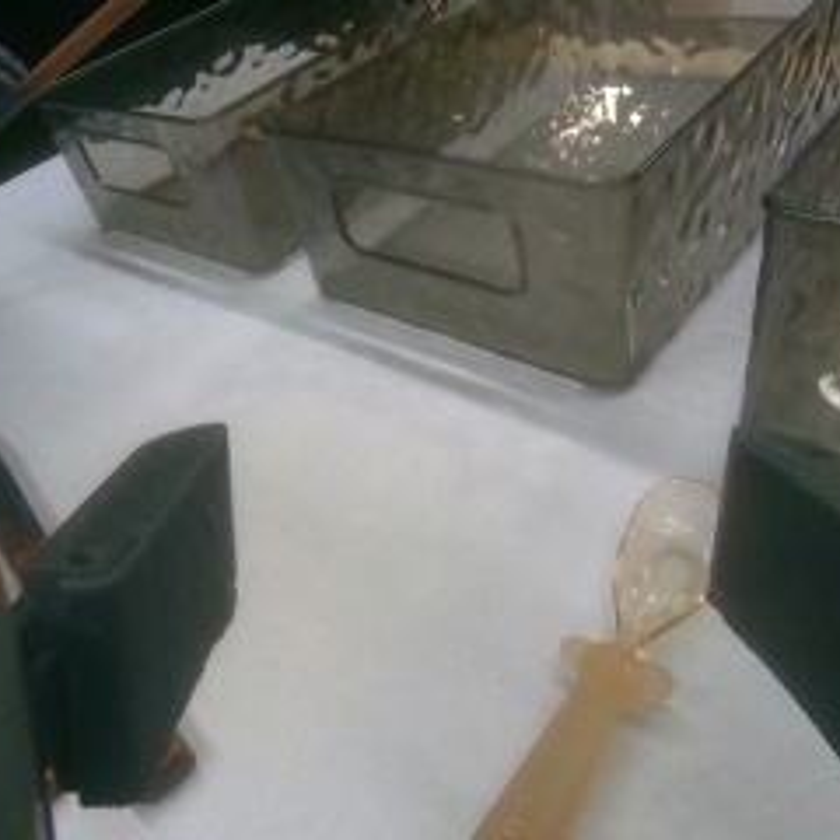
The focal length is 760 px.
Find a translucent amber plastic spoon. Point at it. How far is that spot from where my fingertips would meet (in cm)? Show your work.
Where the fingertips would meet: pixel (465, 464), depth ≈ 11.2 cm
Translucent amber plastic spoon: pixel (659, 579), depth ≈ 20.2 cm
Forward = object depth − fingertip depth = 20.2 − 11.2 = 9.0 cm
Right of the fingertips ≈ 5.9 cm
Down from the fingertips ≈ 3.6 cm
Straight-line distance = √(forward² + right² + down²) = √(9.0² + 5.9² + 3.6²) = 11.3 cm
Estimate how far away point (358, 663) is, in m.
0.201
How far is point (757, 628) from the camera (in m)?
0.090
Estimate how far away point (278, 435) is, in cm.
27.5
